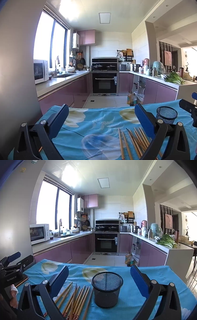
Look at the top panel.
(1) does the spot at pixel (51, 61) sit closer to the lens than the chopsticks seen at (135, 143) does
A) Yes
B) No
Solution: B
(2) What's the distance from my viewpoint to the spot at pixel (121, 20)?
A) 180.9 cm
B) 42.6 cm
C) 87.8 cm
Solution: A
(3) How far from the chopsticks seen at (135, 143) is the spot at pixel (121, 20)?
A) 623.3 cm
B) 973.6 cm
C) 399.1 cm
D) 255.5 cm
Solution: D
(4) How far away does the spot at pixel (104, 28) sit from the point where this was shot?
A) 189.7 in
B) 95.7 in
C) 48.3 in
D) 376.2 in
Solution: B
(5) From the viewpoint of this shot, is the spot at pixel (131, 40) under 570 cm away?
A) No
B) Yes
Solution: B
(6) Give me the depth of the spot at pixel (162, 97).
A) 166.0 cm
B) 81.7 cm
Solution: B
